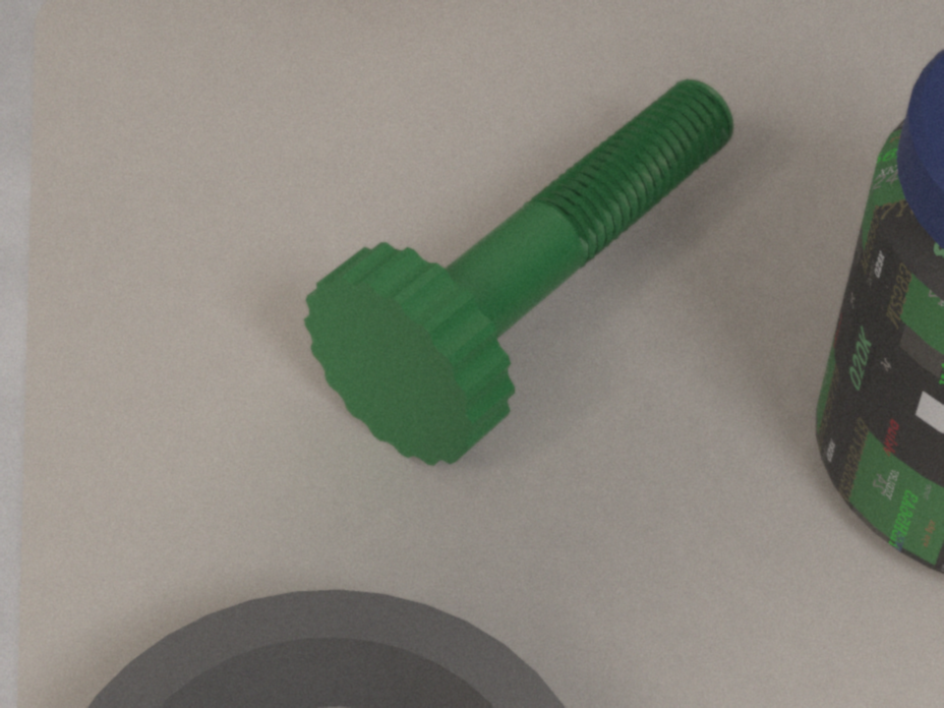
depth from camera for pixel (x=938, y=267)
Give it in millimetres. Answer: 338 mm.
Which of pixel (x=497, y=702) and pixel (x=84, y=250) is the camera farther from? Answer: Pixel (x=84, y=250).
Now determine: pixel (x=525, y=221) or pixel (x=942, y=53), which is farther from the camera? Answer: Pixel (x=525, y=221).
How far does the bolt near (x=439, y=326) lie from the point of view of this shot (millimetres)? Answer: 371 mm.
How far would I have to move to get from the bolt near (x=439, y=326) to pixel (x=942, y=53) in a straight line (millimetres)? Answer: 111 mm.
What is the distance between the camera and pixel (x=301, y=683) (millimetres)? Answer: 354 mm.
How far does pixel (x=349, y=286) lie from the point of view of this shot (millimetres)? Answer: 379 mm.
